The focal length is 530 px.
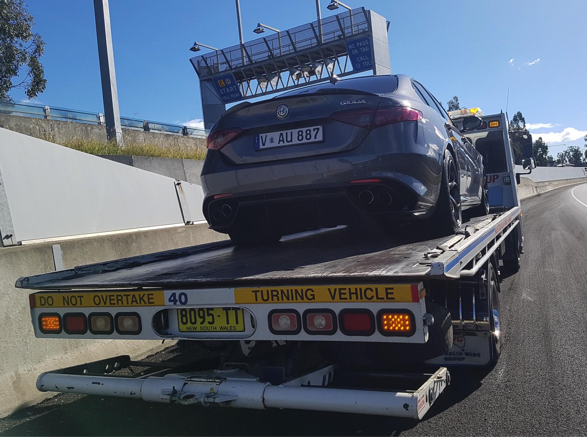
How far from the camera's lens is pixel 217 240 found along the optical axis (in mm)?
7512

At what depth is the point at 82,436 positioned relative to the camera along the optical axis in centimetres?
324

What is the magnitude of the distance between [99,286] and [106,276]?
0.40m

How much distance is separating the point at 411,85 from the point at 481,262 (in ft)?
5.08

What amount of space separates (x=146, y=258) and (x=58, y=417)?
131 centimetres

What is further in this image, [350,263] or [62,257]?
[62,257]

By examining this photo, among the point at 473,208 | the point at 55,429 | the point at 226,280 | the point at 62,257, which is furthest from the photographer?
the point at 473,208

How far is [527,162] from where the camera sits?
972 cm

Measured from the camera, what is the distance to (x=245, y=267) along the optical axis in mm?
3256

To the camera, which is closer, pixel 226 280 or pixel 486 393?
pixel 226 280

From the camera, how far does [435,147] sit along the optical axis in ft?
12.8

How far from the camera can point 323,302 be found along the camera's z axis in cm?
248

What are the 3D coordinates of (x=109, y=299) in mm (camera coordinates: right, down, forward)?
(-1054, 462, 3010)

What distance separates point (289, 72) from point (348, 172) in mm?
28564

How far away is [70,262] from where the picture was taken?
183 inches

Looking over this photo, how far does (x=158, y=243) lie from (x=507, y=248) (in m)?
5.16

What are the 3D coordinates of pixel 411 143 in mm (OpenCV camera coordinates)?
(807, -510, 3594)

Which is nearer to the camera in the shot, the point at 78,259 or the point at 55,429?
the point at 55,429

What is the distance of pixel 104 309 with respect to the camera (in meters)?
3.02

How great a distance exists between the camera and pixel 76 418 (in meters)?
3.58

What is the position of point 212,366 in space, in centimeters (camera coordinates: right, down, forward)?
(-49, 88, 314)

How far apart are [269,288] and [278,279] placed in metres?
0.07

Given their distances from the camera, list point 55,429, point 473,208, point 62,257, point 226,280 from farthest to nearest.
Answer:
point 473,208
point 62,257
point 55,429
point 226,280
